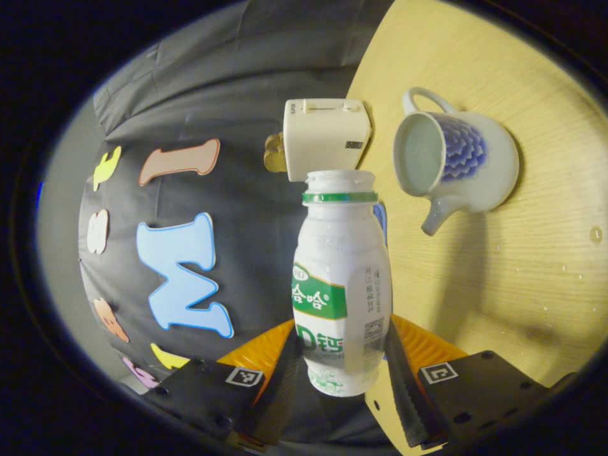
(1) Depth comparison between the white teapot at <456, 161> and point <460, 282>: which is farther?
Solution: Point <460, 282>.
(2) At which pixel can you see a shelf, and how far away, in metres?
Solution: This image doesn't seem to have a shelf in it.
